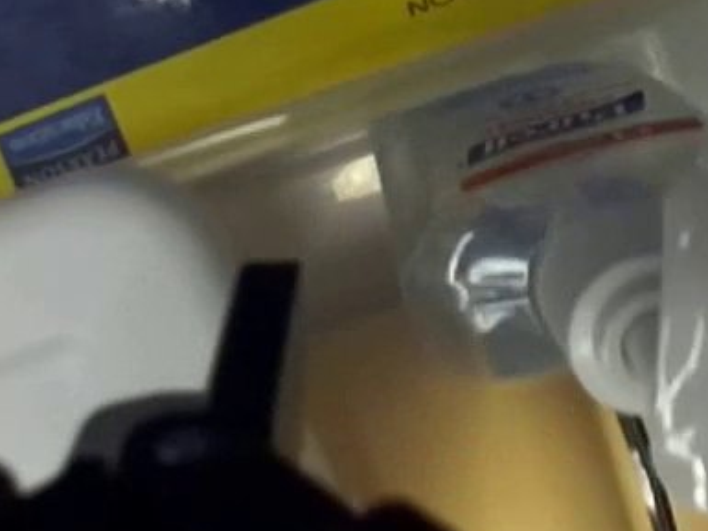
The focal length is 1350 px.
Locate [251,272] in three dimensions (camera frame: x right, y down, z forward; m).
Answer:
(-0.011, 0.001, 0.152)

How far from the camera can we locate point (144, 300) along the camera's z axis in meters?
0.224

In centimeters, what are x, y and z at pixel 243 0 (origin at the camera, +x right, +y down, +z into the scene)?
(-2.4, -5.7, 28.9)

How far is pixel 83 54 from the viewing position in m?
0.292

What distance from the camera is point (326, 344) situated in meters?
0.284

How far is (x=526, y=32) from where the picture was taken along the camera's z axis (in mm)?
288

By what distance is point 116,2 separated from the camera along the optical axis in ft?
0.948

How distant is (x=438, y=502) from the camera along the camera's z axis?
0.278 meters

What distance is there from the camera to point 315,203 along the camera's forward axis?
1.008 ft

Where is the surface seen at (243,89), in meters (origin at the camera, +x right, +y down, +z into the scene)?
(-0.024, -0.039, 0.295)

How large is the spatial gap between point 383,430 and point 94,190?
0.288 ft

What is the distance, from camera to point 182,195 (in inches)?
8.95

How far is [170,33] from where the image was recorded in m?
0.291
